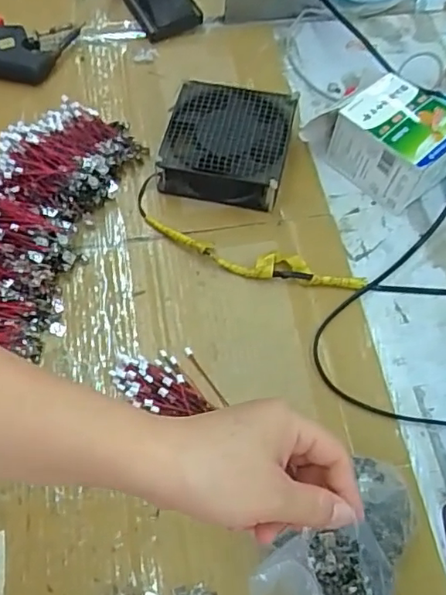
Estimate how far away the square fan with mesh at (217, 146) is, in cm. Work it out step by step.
Edge pixels: (163, 134), (286, 157)
Actual size: about 12.5 cm
Size in the image = sqrt((286 - 163)^2 + (157 - 134)^2) = 125 px
Focal length: about 580 px
Depth = focal length * actual size / size in the image = 580 * 12.5 / 125 = 58.0 cm
